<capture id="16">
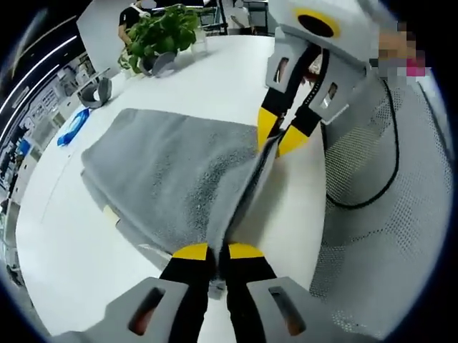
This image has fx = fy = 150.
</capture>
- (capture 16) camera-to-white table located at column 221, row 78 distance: 13 in
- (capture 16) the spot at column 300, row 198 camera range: 6 in
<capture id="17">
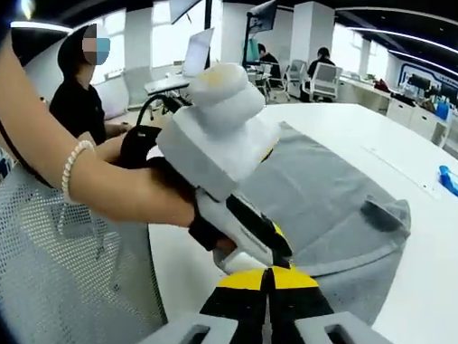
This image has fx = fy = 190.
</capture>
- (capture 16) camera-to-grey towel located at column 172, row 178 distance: 7 in
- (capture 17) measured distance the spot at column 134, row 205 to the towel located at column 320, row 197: 11 in
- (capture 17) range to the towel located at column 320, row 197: 12 in
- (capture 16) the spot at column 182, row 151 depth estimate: 8 in
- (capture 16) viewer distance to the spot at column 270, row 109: 5 in
